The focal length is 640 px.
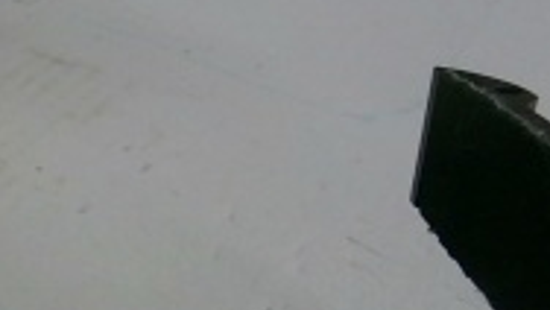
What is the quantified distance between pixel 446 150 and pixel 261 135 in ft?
0.55

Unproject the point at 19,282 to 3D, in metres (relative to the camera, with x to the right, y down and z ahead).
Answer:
(-0.087, 0.044, 0.207)

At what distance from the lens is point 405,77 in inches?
12.37

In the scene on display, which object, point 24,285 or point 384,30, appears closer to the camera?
point 24,285

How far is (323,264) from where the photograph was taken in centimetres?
22.6

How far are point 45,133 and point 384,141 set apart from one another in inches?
5.67

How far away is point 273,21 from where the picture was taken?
13.60 inches

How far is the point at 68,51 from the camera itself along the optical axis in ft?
1.03

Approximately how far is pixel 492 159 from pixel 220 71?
221 mm

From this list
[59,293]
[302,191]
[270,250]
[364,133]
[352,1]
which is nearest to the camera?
[59,293]

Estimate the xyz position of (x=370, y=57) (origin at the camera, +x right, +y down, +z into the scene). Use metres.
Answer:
(0.044, -0.048, 0.325)

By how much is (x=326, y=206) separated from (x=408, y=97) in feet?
0.26

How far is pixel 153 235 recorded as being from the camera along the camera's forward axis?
0.751 ft

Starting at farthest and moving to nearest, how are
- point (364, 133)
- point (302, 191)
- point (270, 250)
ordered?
1. point (364, 133)
2. point (302, 191)
3. point (270, 250)

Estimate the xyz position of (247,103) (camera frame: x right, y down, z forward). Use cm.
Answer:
(-1.3, -2.3, 29.1)

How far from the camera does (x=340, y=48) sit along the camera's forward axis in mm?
330

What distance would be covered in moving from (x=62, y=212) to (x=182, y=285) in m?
0.06

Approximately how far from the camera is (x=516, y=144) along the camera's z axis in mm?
94

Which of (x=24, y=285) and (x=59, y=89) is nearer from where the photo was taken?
(x=24, y=285)

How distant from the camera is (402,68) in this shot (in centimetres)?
31.8

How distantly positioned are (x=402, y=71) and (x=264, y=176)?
100 mm

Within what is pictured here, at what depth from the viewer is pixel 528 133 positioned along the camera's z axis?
0.09 m
